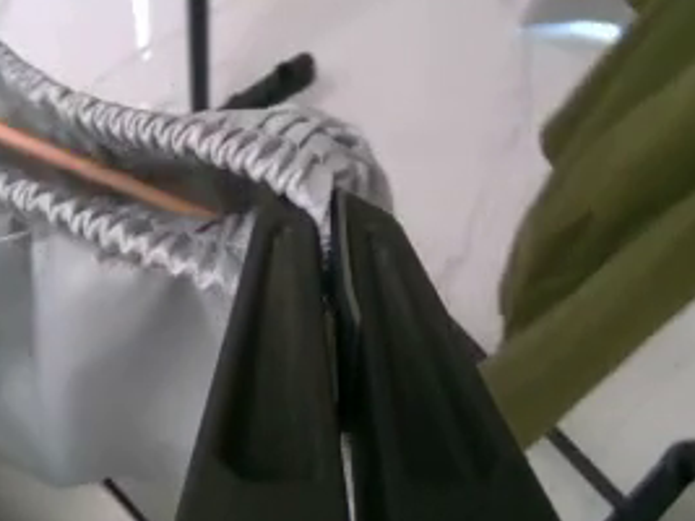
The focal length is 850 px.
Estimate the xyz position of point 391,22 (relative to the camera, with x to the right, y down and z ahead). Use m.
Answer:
(0.066, -0.364, 1.292)

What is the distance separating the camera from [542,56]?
4.278 ft

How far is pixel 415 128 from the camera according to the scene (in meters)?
1.22

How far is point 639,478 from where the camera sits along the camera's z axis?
1059 mm

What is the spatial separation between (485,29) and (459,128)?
0.19m

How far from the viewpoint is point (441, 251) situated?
1148 mm

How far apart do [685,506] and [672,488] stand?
0.04 m

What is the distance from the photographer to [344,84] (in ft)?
4.05

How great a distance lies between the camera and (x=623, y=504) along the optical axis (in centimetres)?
103.8

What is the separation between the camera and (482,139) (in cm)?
123.0

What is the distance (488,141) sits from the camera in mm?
1229

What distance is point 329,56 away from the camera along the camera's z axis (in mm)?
1250

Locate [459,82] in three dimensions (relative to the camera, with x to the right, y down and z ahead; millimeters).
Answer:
(163, -264, 1264)

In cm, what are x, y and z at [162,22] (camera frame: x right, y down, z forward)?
(-27.6, -35.7, 122.8)
